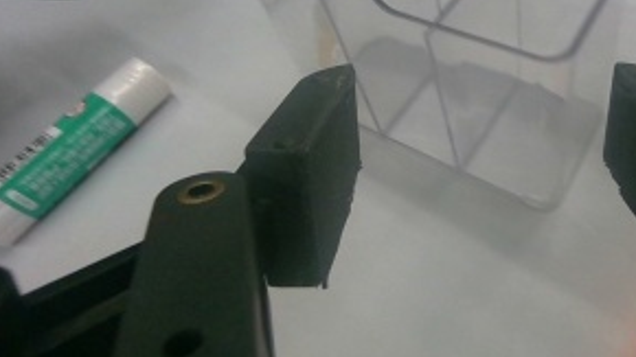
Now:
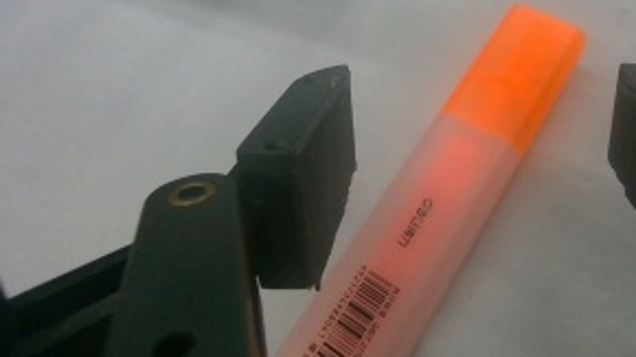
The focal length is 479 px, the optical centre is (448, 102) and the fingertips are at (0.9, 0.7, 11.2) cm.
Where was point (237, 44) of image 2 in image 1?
[440, 247]
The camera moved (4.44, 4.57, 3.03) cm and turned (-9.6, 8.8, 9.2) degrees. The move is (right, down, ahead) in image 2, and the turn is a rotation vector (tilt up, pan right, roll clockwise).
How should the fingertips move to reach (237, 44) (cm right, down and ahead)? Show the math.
In image 1: (440, 247)
Lens distortion: small
Corrected for the turn = (440, 247) rotated by (9.6, -8.8, -9.2) degrees = (384, 169)
Disparity in x = 384 - 237 = 147 px
Pixels from centre = 384 - 448 = -64 px
Depth = (focal length · move right - pixels from centre · move ahead) / disparity = (479 · 4.44 - (-64) · 3.03) / 147 = (2126.76 - (-193.92)) / 147 = 2320.68 / 147 = 15.8 cm
Right of the camera = (x - centre x) · depth / focal length = (237 - 448) · 15.8 / 479 = -7.0 cm
Down from the camera = (y - centre y) · depth / focal length = (44 - 102) · 15.8 / 479 = -1.9 cm
From the fingertips = (right, down, depth) - fingertips = (-7.0, -1.9, 15.8) - (0.9, 0.7, 11.2) = (-7.9, -2.6, 4.6) cm
Between the fingers? no
